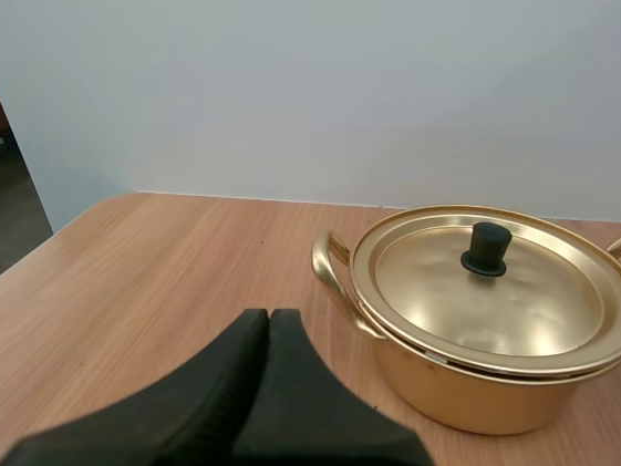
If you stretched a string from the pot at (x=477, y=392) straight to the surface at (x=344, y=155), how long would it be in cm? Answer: 31.4 centimeters
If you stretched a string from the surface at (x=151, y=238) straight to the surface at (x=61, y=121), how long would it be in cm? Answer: 20.1 centimeters
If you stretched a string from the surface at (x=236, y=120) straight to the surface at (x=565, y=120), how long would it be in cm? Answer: 34.5 centimeters
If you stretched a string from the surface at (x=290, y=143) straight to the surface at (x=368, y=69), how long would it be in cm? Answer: 11.7 centimeters
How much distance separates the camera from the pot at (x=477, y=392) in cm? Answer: 22.3 centimeters
